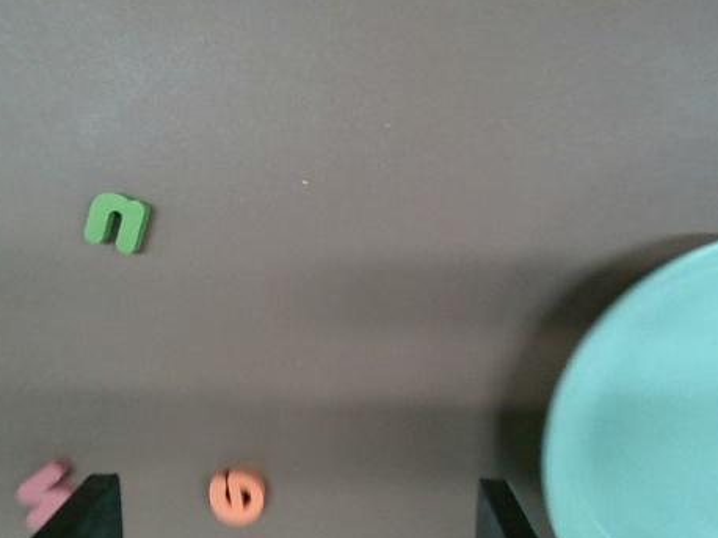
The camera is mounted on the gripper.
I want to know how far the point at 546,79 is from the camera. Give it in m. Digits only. 0.266
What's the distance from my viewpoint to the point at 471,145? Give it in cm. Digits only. 27.0
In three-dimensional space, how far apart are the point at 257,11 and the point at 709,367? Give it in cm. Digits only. 26.0
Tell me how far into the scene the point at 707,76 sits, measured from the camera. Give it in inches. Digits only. 10.6
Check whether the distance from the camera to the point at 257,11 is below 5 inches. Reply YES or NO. NO.
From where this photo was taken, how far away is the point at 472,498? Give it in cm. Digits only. 29.5
